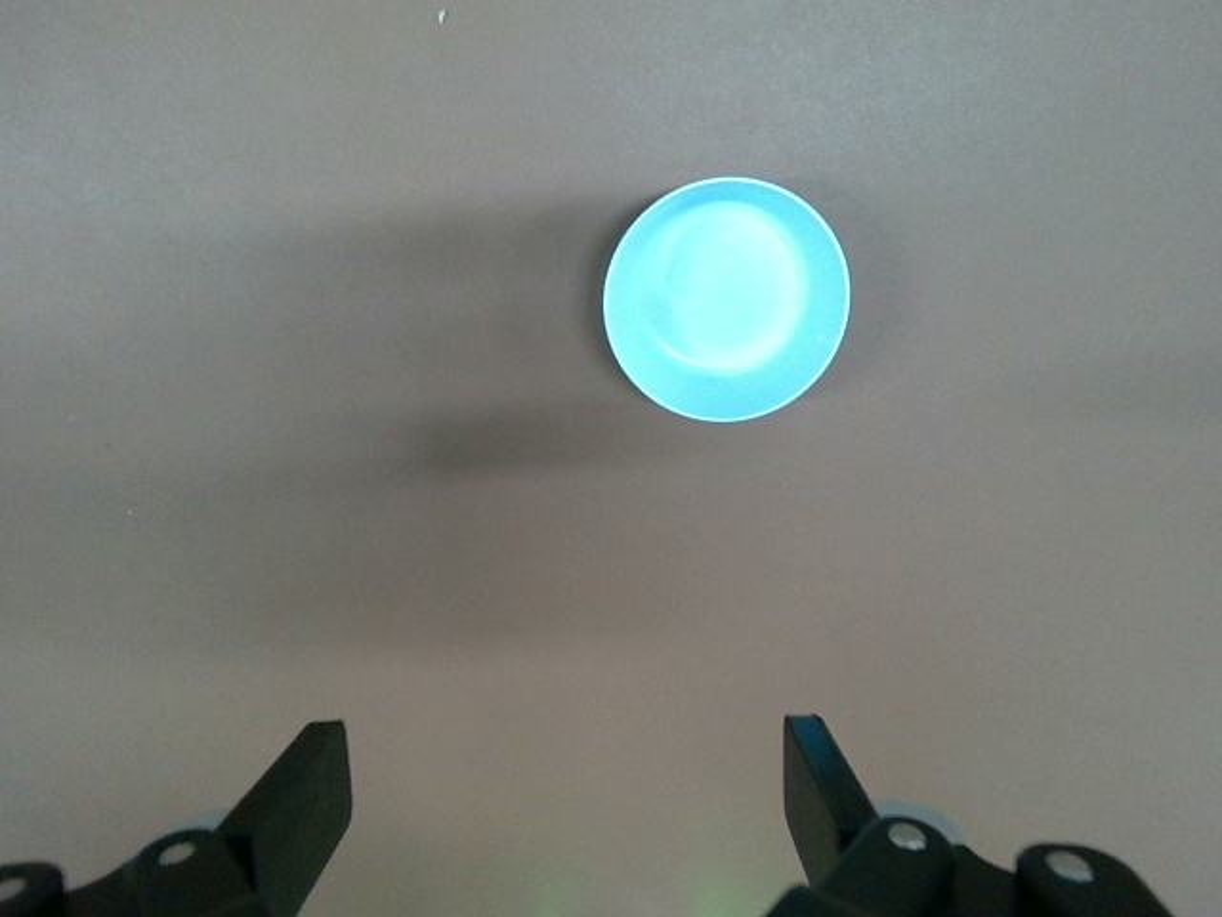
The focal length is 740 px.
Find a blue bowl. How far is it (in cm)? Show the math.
Position in the image: (728, 277)
Endpoints: (604, 299), (848, 299)
Size in the image = 848 − 604 = 244 px
Real size ≈ 12.1 cm
Distance = focal length × real size / size in the image = 740 × 12.1 / 244 = 36.7 cm
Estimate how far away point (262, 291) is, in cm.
41.9
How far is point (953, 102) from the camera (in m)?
0.360
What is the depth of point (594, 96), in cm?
37.0
